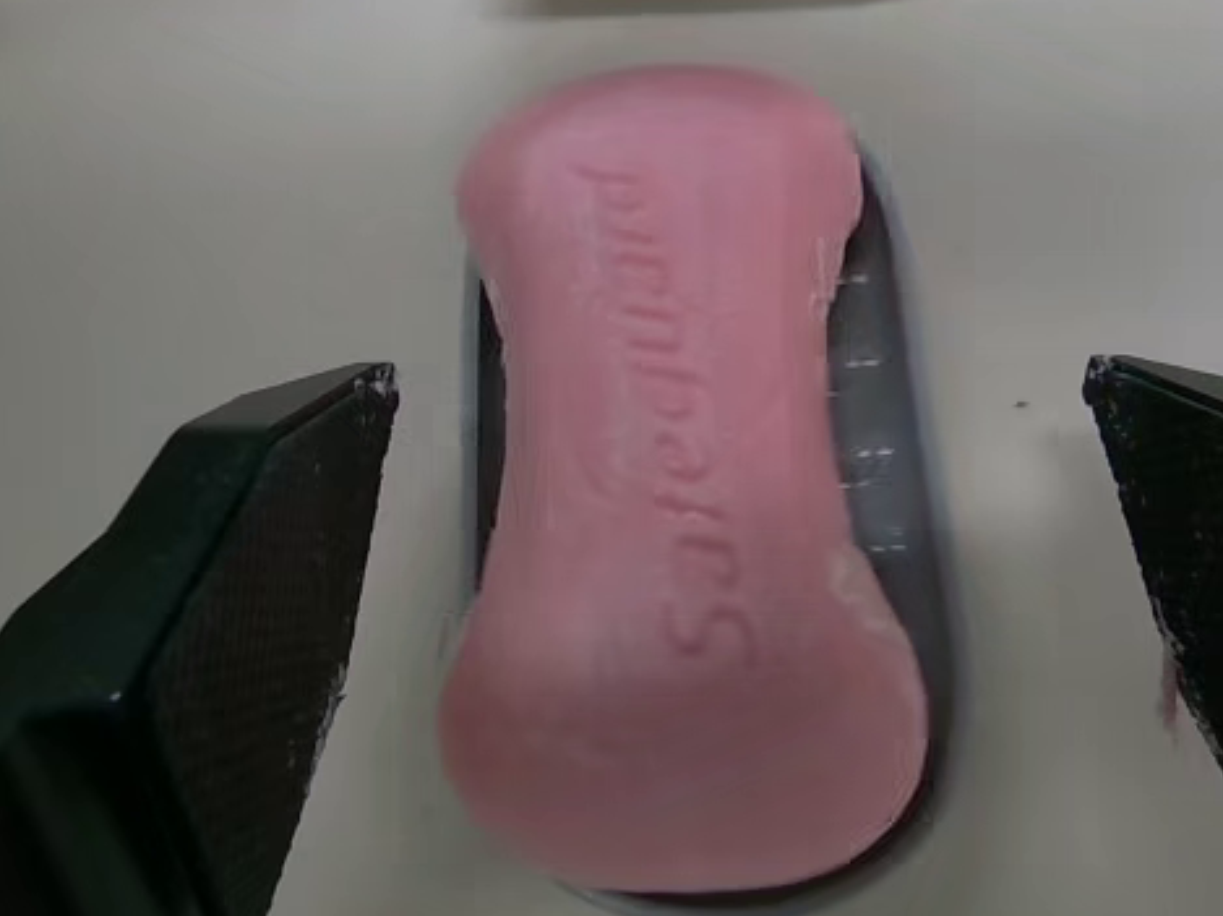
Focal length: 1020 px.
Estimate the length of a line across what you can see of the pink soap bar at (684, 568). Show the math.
Real size ≈ 8.3 cm
Edge pixels: (684, 69), (684, 891)
Size in pixels = 891 − 69 = 822 px
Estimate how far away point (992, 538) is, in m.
0.103
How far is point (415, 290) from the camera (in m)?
0.127
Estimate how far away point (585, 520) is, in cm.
9.6
